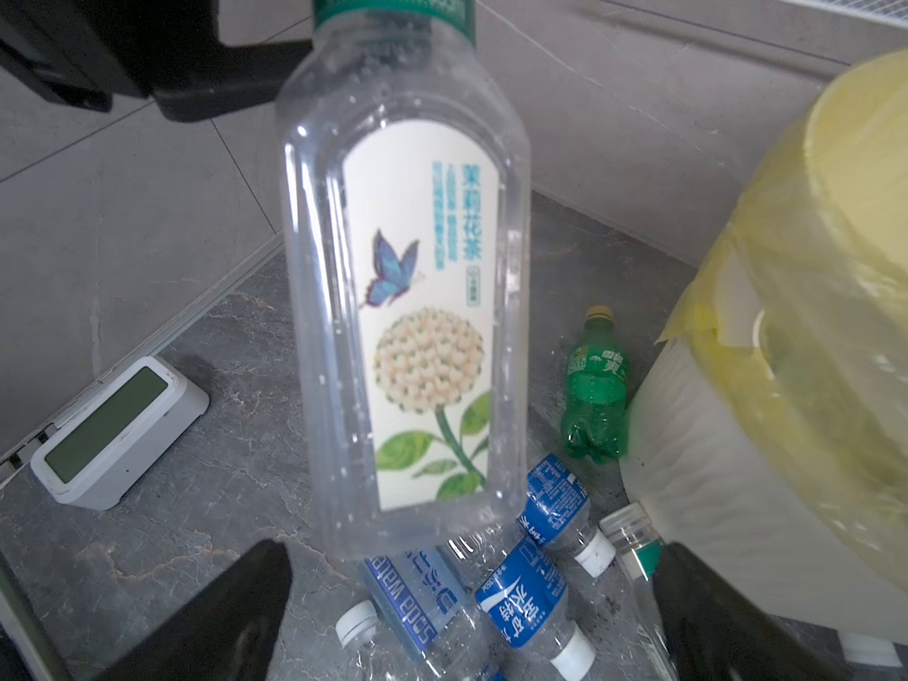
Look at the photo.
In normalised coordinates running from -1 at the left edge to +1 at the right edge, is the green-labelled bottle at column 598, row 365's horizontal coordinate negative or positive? positive
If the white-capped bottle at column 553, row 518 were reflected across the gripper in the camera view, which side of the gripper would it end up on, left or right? left
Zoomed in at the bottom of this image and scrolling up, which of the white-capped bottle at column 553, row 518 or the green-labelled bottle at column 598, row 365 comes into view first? the white-capped bottle
